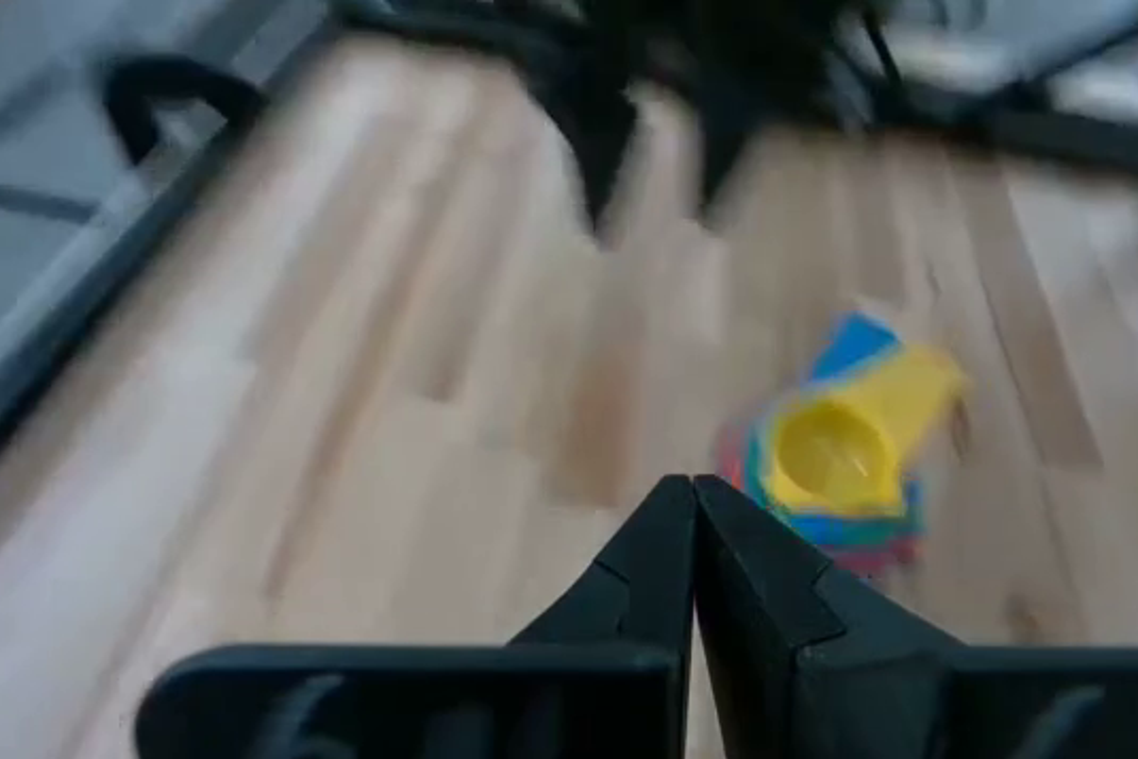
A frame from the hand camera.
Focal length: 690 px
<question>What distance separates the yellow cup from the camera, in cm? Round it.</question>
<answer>Depth: 28 cm.</answer>
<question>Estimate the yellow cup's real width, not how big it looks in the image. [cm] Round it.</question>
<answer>About 5 cm, judging by the image.</answer>
